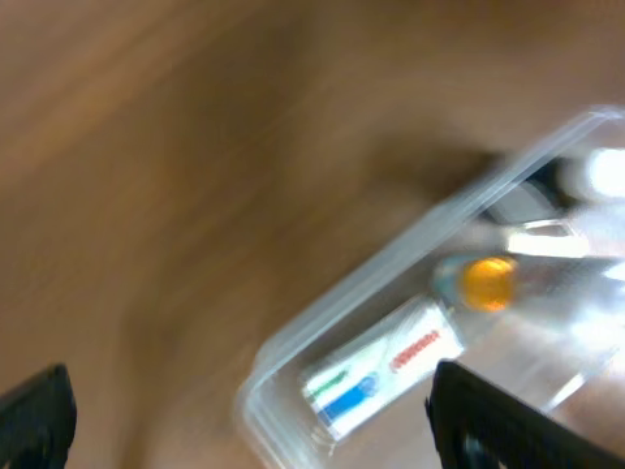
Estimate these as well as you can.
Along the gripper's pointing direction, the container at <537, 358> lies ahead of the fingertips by 21 centimetres.
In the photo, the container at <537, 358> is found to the right of the gripper.
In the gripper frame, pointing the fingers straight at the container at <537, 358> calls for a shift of 25 centimetres to the right and 19 centimetres down.
